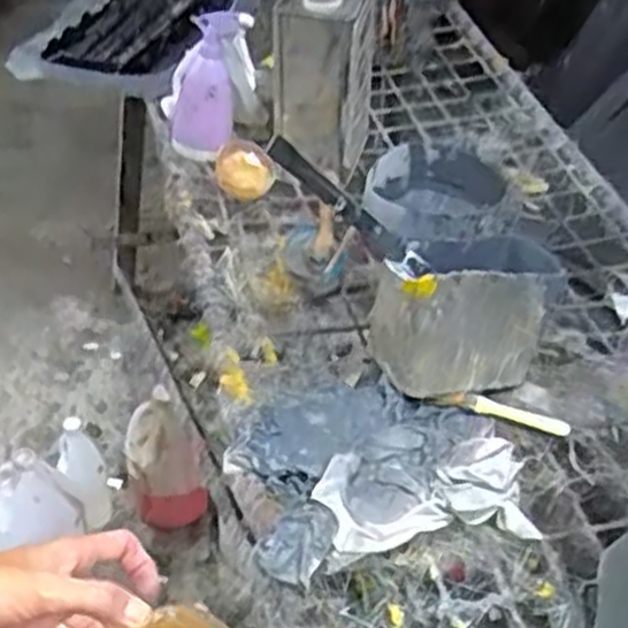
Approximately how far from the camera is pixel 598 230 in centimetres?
119.8

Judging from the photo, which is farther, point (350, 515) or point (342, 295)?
point (342, 295)

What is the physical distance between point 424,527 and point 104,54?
0.91m

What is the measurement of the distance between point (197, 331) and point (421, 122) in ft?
2.76

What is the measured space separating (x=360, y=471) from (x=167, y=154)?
1.982 ft

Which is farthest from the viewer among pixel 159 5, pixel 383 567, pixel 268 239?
pixel 159 5

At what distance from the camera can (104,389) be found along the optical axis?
6.167 feet

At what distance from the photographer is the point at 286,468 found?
802 mm

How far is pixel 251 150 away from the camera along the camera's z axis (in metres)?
1.19

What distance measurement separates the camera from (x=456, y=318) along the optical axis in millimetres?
869

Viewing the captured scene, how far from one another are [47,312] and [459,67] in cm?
110.8

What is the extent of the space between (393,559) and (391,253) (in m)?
0.29

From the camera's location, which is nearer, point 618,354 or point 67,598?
point 67,598

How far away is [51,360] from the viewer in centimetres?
192.4

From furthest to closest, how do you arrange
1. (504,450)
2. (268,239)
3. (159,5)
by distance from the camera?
(159,5)
(268,239)
(504,450)

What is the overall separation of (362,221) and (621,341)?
39.6cm

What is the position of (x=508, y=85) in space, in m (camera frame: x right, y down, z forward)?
(0.305, -0.355, 1.402)

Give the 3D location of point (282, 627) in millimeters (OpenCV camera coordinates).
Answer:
(-26, 261, 715)

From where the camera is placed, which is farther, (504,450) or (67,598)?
(504,450)

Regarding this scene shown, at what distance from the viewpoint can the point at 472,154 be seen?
1.13m

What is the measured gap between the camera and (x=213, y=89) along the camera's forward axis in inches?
47.46

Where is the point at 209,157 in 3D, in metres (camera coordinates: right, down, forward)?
(-0.144, -0.216, 1.237)

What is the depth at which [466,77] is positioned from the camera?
1.44 metres
